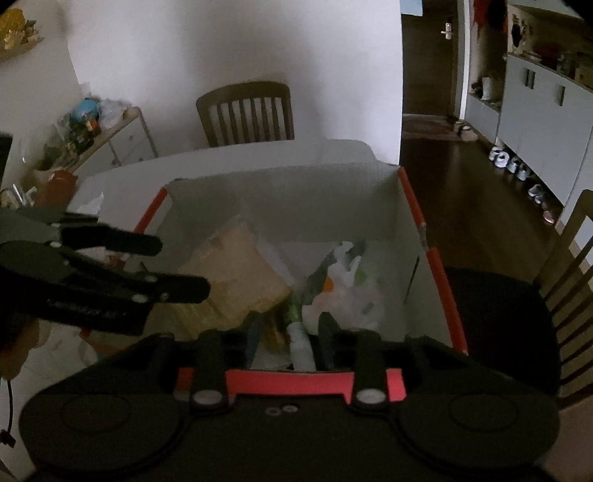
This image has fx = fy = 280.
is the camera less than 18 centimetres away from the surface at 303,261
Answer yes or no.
no

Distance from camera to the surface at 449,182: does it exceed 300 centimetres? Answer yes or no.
no

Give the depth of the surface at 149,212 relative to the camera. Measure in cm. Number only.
27.4

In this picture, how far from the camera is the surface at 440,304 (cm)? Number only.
16.3

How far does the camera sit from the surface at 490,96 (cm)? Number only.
171.6

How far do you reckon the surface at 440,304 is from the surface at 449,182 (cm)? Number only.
186.9

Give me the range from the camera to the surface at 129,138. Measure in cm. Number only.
106.2

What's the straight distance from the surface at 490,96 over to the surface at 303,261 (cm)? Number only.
270.3

